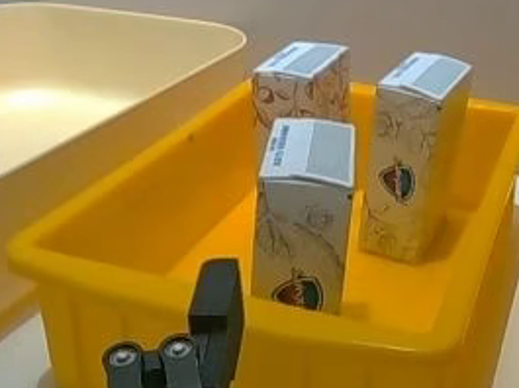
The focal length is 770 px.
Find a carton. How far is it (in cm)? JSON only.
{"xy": [420, 98], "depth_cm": 37.7}
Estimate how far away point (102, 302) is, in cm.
27.5
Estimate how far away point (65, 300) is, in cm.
29.3
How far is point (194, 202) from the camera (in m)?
0.423
